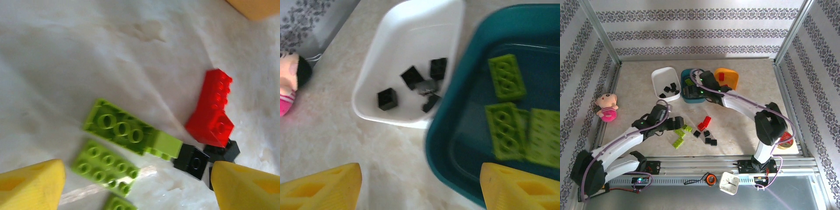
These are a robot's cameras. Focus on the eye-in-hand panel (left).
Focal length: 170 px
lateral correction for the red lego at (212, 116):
Right
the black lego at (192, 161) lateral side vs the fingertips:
Right
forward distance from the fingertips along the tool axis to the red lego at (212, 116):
4.1 inches
